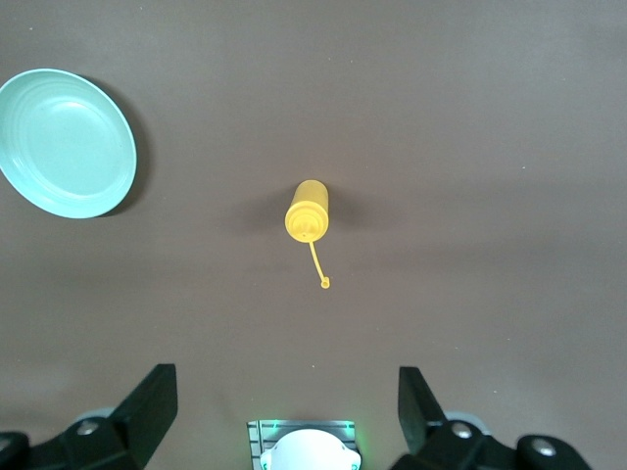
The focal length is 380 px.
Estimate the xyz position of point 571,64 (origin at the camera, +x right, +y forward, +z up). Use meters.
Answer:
(0.326, 0.478, 0.220)

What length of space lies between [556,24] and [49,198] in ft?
2.36

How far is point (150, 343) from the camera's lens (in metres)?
0.64

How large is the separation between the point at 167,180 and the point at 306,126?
215mm

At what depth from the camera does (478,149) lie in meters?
0.52

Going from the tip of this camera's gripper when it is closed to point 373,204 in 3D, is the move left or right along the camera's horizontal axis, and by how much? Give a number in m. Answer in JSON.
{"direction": "right", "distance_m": 0.094}

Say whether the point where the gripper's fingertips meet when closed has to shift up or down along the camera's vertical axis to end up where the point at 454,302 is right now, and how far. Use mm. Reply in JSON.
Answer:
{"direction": "down", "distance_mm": 44}

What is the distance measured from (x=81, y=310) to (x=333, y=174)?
1.555ft

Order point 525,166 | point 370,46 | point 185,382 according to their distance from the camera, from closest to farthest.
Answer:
point 370,46 < point 525,166 < point 185,382

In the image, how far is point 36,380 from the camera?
677 mm

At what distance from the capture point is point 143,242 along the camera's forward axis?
22.87 inches

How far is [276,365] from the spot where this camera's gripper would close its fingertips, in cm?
51.7

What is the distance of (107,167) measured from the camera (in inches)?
21.13

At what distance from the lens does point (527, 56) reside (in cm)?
47.6

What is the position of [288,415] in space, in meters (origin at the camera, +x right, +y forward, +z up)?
(-0.050, 0.689, -0.327)

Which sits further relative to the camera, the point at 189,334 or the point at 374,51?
the point at 189,334

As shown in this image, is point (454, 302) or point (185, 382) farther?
point (185, 382)

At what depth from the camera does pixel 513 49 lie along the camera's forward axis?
47.4 cm

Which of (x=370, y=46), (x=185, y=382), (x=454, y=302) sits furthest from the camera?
(x=185, y=382)

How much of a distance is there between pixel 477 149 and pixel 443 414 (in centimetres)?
47.5

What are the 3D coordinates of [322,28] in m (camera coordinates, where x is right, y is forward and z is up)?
(0.009, 0.474, 0.261)

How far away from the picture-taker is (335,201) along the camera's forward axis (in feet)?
1.80

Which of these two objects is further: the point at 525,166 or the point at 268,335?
the point at 268,335

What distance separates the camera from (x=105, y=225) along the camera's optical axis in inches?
22.58

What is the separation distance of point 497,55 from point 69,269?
69.7cm

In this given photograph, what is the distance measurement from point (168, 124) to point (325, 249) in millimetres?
284

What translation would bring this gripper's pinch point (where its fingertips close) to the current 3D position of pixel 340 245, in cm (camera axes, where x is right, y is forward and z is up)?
(4.8, 40.7, 4.7)
